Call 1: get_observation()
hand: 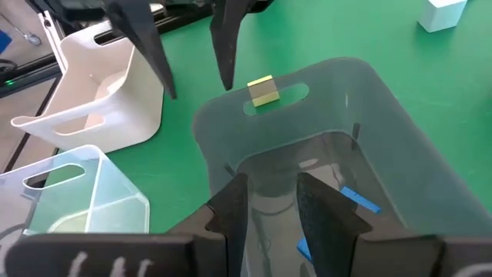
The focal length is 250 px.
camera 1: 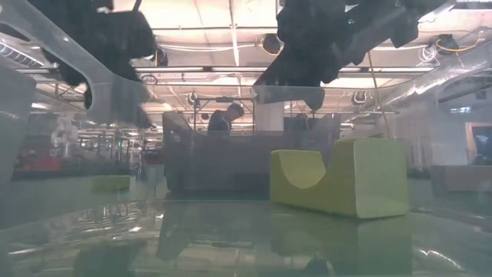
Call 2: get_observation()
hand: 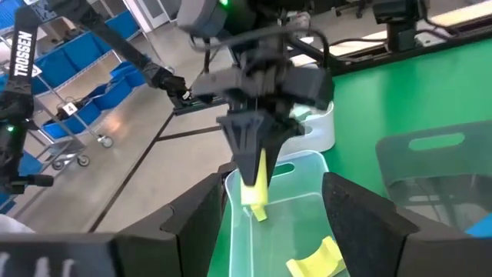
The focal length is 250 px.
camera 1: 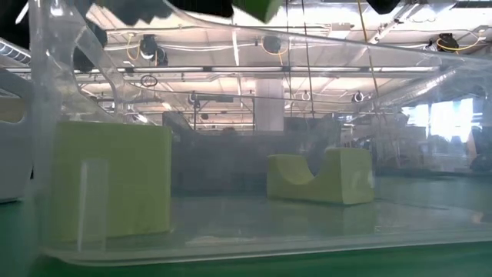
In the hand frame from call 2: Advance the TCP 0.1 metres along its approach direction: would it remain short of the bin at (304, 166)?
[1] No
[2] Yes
2
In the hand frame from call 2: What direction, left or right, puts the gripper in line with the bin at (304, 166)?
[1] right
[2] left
1
